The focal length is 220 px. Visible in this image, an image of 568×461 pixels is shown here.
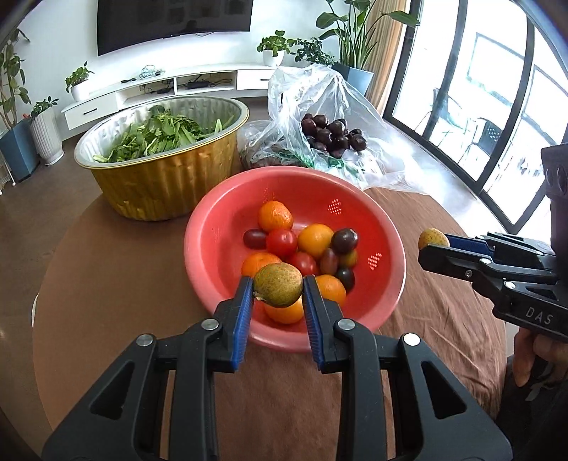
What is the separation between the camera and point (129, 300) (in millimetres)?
176

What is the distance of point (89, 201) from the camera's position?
0.847 ft

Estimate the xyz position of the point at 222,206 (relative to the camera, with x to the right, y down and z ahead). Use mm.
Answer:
(-54, -21, 212)

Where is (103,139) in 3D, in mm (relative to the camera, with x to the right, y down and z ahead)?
(-276, -139, 245)

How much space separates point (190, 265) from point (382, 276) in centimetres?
16.1

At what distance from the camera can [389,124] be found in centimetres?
215.5

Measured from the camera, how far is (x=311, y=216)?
0.855 feet

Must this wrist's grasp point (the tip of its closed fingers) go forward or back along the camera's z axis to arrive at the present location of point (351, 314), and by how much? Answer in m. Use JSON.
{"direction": "forward", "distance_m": 0.029}

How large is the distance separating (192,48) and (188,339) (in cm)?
213.6

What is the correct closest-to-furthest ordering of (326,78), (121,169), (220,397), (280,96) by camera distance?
(220,397), (121,169), (280,96), (326,78)

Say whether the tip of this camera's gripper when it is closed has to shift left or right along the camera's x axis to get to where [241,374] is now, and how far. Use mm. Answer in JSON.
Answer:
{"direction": "left", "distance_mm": 30}

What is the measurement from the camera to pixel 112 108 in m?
1.172

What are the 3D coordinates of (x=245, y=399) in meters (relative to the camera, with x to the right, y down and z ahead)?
(-0.026, 0.139, 0.137)

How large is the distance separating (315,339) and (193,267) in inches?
4.25

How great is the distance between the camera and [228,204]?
0.719 ft

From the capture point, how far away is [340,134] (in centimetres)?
34.1

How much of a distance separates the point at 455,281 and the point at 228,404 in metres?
0.320

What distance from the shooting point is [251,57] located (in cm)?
157.8

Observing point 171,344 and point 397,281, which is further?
point 397,281

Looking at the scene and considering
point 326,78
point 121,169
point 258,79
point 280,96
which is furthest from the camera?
point 258,79

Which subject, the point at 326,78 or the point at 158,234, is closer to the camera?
the point at 158,234

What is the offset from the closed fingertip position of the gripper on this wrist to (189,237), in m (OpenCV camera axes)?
(-0.072, -0.027, 0.038)

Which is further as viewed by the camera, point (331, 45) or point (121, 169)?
point (331, 45)

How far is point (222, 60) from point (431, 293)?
217.2 centimetres

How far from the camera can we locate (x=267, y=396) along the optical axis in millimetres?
140

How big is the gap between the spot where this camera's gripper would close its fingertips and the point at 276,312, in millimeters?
49

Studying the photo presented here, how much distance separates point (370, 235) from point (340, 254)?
0.147ft
